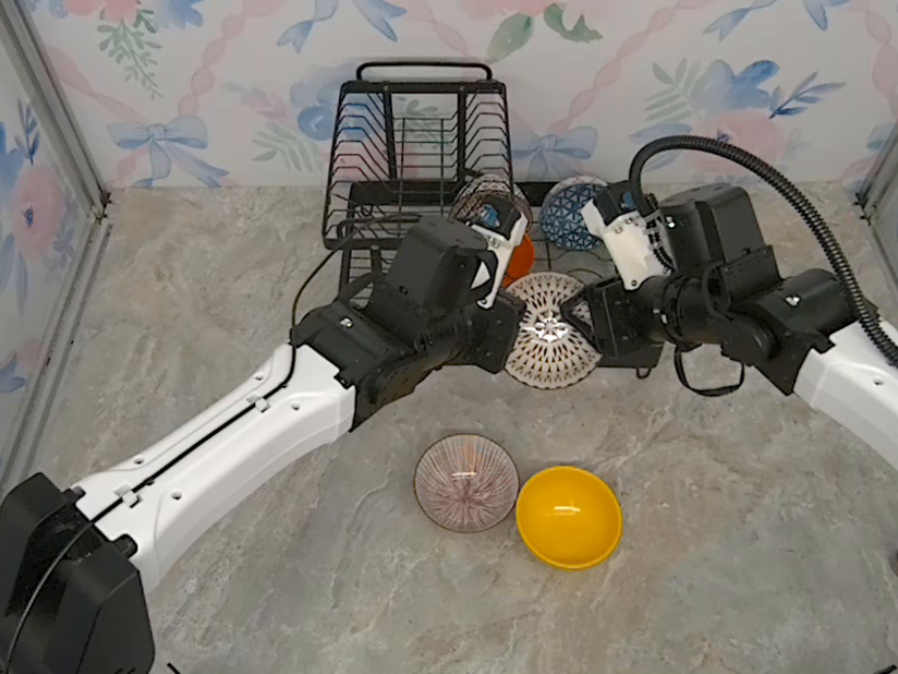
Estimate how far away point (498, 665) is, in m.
0.818
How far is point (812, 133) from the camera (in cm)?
118.4
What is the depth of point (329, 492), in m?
0.932
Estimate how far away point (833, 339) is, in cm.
54.0
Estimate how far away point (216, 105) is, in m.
1.137
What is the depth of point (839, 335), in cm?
54.2
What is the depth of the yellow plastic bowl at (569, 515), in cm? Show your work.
Endpoints: (516, 515), (622, 515)
True span ≈ 11.4 cm
Apparent span = 622 - 516 = 106 px
Focal length ≈ 810 px
Distance = focal length * true span / apparent span = 810 * 11.4 / 106 = 87.1 cm
